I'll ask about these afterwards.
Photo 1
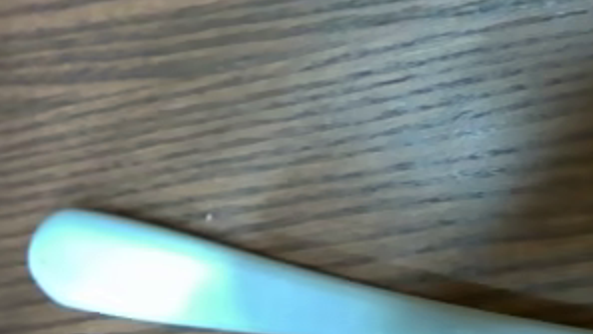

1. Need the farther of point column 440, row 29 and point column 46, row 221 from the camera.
Farther: point column 46, row 221
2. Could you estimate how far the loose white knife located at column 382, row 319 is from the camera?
0.134 m.
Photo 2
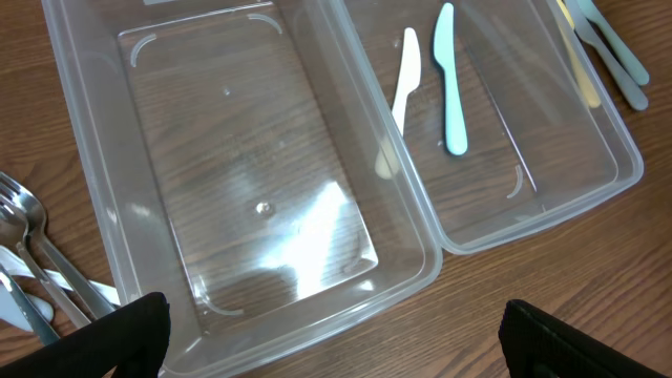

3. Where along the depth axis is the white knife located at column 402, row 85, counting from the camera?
It's roughly 0.350 m from the lens.
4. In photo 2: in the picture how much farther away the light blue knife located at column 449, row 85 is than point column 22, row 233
The light blue knife located at column 449, row 85 sits 0.097 m further back.
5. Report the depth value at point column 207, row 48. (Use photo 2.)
It's about 0.331 m away.
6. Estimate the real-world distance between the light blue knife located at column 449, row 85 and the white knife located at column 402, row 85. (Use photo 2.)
Looks like 0.053 m.
